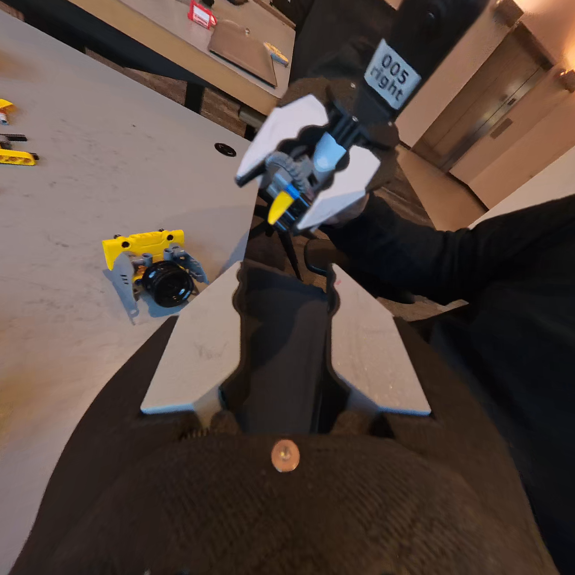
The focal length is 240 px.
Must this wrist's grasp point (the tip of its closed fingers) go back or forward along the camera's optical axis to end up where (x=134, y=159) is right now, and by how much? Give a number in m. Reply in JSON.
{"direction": "forward", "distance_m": 0.120}

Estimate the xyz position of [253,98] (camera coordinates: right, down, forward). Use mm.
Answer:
(-55, -305, 390)

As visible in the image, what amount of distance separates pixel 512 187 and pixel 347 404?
5366 millimetres

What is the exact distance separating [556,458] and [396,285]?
0.861 feet

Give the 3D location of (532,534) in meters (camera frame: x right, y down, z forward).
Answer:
(0.044, 0.044, 0.043)

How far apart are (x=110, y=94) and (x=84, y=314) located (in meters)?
0.337

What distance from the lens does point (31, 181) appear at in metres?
0.201

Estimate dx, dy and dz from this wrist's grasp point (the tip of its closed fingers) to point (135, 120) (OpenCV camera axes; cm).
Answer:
(-19.9, -20.4, 16.5)

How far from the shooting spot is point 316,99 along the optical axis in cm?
17.6

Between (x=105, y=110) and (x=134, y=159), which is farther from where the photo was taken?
(x=105, y=110)

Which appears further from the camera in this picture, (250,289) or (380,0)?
(380,0)

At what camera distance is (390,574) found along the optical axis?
0.037 metres

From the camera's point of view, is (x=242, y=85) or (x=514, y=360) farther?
(x=242, y=85)

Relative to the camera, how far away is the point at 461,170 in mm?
4854

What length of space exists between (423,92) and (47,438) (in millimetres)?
5907

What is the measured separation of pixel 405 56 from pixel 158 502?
262 millimetres

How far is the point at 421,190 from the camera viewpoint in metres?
3.702

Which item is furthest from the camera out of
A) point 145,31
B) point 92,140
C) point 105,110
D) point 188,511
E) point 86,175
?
point 145,31

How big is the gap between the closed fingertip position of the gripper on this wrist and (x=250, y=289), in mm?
206

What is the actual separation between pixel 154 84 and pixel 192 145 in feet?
6.304

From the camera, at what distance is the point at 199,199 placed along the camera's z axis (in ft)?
0.929

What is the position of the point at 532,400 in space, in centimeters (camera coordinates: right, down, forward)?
(17.4, 8.0, 17.1)

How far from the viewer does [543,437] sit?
15.8 centimetres

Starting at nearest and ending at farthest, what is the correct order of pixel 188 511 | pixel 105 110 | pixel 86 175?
1. pixel 188 511
2. pixel 86 175
3. pixel 105 110

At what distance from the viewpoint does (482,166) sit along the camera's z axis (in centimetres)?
459.2

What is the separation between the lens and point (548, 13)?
10.825ft

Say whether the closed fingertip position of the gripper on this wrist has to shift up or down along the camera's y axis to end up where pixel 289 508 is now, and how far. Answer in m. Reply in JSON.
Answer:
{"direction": "down", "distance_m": 0.054}
